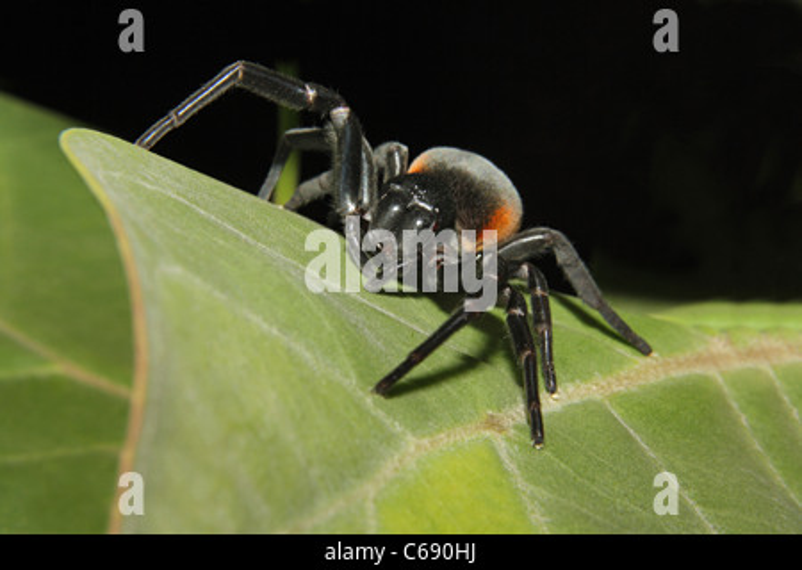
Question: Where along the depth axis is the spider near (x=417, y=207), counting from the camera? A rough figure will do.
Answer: 95 millimetres.

